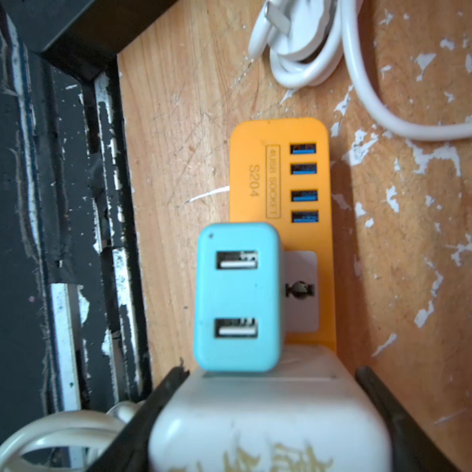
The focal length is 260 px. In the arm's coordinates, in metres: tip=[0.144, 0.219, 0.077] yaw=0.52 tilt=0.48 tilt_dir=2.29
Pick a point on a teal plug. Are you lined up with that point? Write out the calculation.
Teal plug: pixel (236, 299)
Spot straight below the gripper: (273, 382)
Error right in the picture ≈ -0.009 m
Error up in the picture ≈ 0.032 m
Picture right, in the arm's axes = (cos(yaw), sin(yaw)) = (cos(0.52), sin(0.52)) = (0.868, 0.497)
Picture up, in the arm's axes = (-sin(yaw), cos(yaw)) = (-0.497, 0.868)
Move = error right · picture right + error up · picture up = -0.009 · (0.868, 0.497) + 0.032 · (-0.497, 0.868) = (-0.024, 0.023) m
Goal = tip + move = (0.144, 0.219) + (-0.024, 0.023) = (0.120, 0.242) m
Length of the move = √((-0.024)² + 0.023²) = 0.033 m
Lined up (within 0.02 m)? 0.033 ≥ 0.02, so no
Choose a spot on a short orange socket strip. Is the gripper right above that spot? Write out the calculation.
Short orange socket strip: pixel (257, 171)
Spot straight below the gripper: (273, 382)
Error right in the picture ≈ -0.012 m
Error up in the picture ≈ 0.080 m
Picture right, in the arm's axes = (cos(yaw), sin(yaw)) = (cos(0.52), sin(0.52)) = (0.868, 0.497)
Picture up, in the arm's axes = (-sin(yaw), cos(yaw)) = (-0.497, 0.868)
Move = error right · picture right + error up · picture up = -0.012 · (0.868, 0.497) + 0.080 · (-0.497, 0.868) = (-0.050, 0.063) m
Goal = tip + move = (0.144, 0.219) + (-0.050, 0.063) = (0.094, 0.282) m
Length of the move = √((-0.050)² + 0.063²) = 0.080 m
Lined up (within 0.02 m)? 0.080 ≥ 0.02, so no
